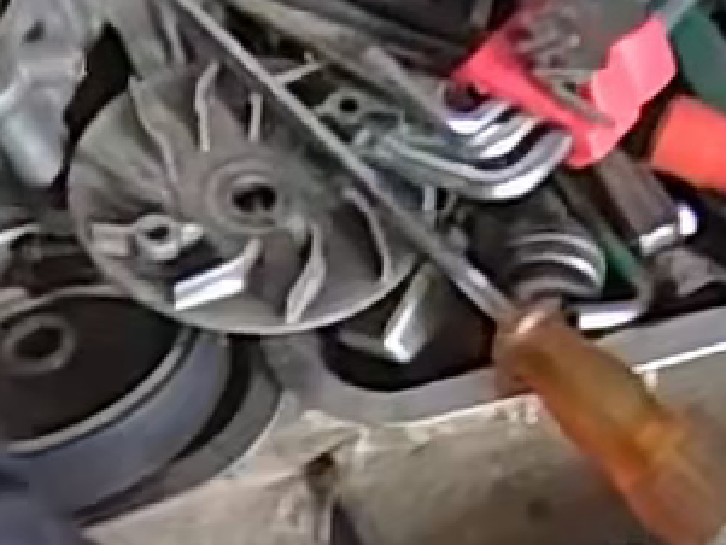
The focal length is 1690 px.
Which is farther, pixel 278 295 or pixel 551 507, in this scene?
pixel 551 507

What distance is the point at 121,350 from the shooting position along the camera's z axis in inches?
20.45

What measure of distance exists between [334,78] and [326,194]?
1.68 inches

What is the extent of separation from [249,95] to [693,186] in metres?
0.145

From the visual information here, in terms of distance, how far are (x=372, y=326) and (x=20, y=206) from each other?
120 millimetres

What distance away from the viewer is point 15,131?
505 millimetres

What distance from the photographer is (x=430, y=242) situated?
0.512 m

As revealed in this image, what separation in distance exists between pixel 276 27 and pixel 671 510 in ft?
0.699

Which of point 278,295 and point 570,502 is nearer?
point 278,295

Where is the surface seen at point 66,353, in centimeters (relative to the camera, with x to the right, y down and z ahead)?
(-8.8, 2.4, 51.4)

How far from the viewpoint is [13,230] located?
548 mm

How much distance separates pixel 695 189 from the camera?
52.9 cm

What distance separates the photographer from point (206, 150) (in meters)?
0.542

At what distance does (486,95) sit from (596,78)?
1.43 inches

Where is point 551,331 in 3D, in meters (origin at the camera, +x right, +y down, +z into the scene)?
(0.054, 0.017, 0.485)

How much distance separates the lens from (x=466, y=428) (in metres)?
0.637

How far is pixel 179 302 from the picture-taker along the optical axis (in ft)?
1.614

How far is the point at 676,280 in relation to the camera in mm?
526

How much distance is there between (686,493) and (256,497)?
0.738ft

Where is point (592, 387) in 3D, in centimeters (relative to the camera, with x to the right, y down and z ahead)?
(6.4, 3.2, 47.1)
